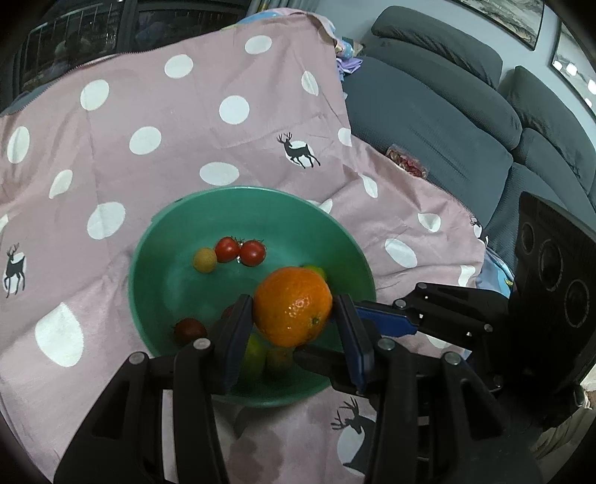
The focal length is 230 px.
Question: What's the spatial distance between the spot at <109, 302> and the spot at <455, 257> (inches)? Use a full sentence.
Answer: The real-world distance between the spot at <109, 302> and the spot at <455, 257> is approximately 24.0 inches.

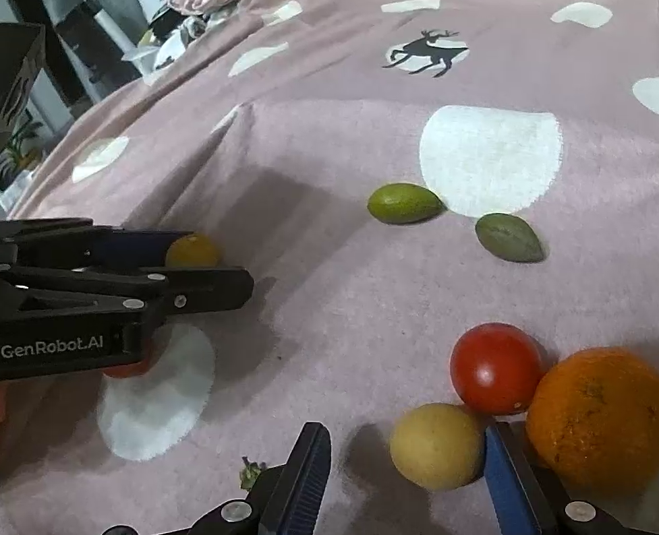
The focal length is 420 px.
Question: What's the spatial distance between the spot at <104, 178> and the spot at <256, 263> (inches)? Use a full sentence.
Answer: The real-world distance between the spot at <104, 178> and the spot at <256, 263> is approximately 9.5 inches.

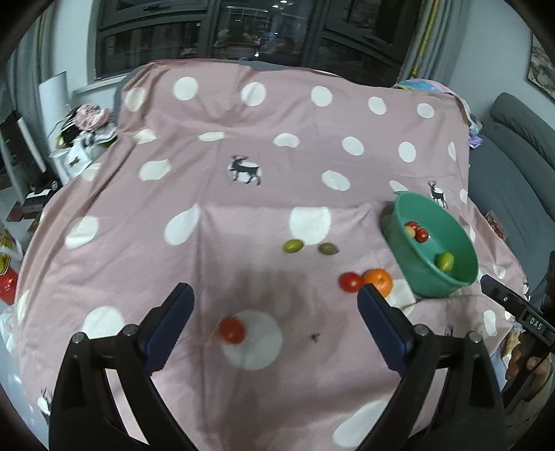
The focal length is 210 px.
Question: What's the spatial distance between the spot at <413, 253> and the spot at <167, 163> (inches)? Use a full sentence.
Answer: The real-world distance between the spot at <413, 253> and the spot at <167, 163> is approximately 18.4 inches.

